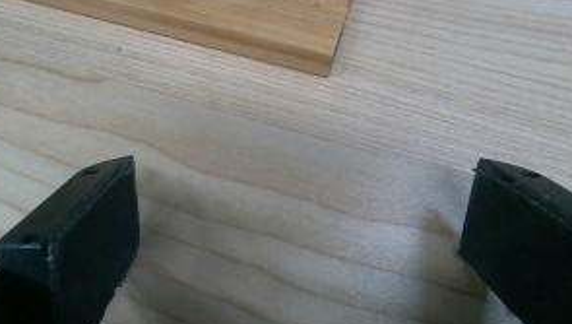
table position in the image: (286, 144)
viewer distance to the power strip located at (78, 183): Power strip not found
distance from camera to point (268, 173): 112 millimeters
